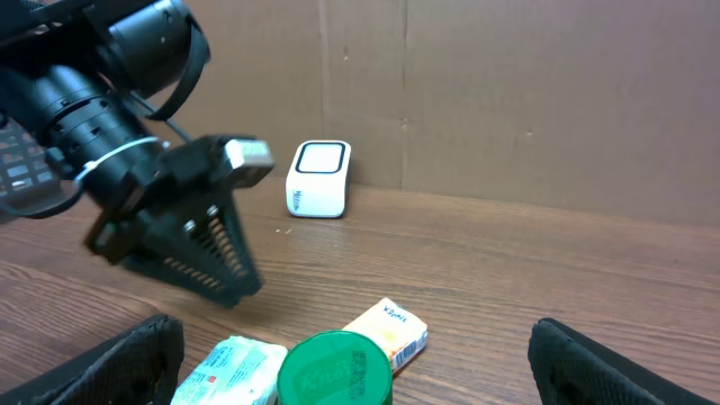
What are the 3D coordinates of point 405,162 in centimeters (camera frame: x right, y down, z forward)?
(8.5, -6.6, 63.4)

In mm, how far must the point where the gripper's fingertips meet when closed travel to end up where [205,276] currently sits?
169

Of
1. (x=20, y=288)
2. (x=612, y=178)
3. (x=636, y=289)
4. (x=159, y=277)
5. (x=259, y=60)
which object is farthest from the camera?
(x=259, y=60)

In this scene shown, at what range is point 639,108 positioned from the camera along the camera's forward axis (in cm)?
47.9

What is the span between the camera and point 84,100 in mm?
217

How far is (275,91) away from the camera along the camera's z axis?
67.3cm

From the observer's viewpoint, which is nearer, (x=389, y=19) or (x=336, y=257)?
(x=336, y=257)

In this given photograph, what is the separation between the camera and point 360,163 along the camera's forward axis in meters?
0.667

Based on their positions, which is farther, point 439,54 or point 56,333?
point 439,54

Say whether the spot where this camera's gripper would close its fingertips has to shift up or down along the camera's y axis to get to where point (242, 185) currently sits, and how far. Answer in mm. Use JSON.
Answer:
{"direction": "up", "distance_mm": 48}

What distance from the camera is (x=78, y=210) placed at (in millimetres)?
603

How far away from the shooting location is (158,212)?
0.214 meters

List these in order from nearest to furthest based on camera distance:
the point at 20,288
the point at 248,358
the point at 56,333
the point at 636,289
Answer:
the point at 248,358 → the point at 56,333 → the point at 636,289 → the point at 20,288

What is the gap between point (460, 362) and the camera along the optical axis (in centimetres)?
31.0

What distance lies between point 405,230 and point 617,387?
1.497ft

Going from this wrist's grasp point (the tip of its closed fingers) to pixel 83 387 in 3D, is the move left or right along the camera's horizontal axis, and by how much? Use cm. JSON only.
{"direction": "left", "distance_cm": 4.7}

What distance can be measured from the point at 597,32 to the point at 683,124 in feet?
0.538

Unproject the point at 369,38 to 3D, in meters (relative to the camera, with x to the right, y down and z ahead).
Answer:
(0.020, -0.254, 0.571)

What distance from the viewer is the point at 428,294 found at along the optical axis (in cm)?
39.2

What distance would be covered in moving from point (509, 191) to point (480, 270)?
212mm

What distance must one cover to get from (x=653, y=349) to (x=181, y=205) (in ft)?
1.317

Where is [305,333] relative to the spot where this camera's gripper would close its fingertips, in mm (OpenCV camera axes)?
(-48, 91, 251)

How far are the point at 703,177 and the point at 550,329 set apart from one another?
1.906 ft

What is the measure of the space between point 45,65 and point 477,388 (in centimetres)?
36.9

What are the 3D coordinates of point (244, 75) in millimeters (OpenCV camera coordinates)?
(-210, -235, 684)

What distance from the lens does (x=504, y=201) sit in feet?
1.956

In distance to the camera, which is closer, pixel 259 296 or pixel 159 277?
pixel 159 277
